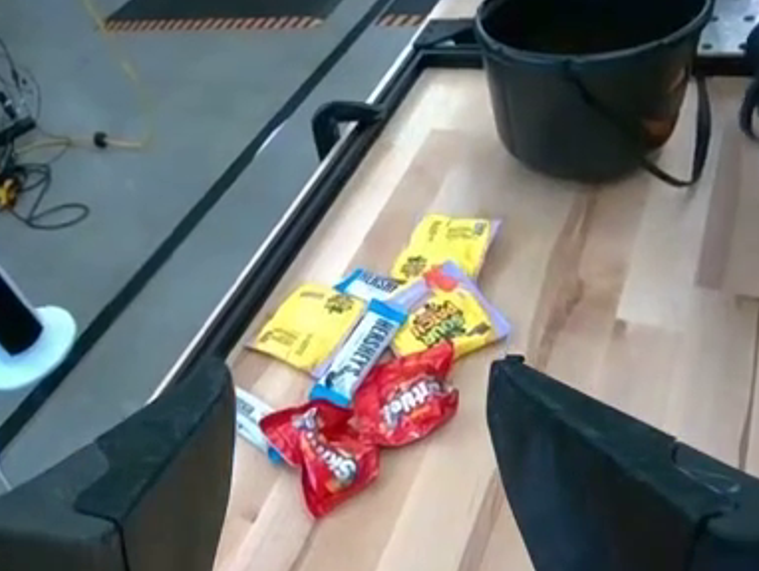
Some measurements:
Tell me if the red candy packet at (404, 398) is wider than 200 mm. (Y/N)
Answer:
N
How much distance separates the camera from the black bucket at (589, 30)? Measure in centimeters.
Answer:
58.3
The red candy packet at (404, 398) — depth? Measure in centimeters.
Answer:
44.2
